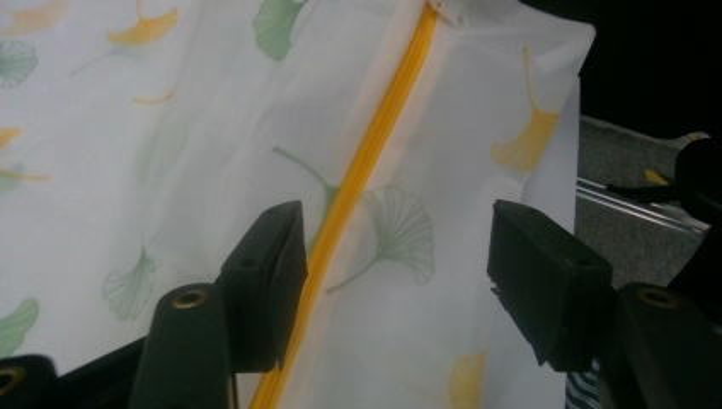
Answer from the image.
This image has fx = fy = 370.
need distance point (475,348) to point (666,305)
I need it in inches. 5.1 in
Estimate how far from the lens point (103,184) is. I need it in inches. 8.1 in
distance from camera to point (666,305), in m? 0.062 m
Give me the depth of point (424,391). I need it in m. 0.167 m
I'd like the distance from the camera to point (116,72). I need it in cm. 25.8 cm
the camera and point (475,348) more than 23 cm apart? no
